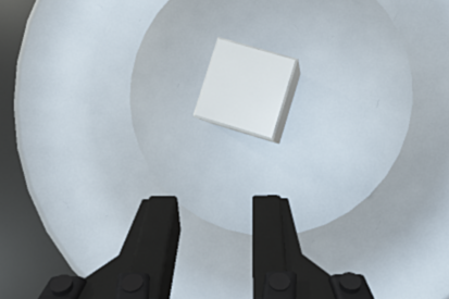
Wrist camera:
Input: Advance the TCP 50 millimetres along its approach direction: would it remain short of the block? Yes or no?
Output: yes
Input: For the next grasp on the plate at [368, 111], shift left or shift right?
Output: right
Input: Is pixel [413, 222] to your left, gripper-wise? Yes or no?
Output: no
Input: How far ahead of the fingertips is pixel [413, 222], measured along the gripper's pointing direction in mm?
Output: 58 millimetres
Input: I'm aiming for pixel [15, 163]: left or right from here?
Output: left
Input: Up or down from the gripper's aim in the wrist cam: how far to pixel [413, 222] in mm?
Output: down 61 millimetres
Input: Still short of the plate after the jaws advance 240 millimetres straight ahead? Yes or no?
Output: no
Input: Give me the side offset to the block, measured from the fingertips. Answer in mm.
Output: right 9 millimetres
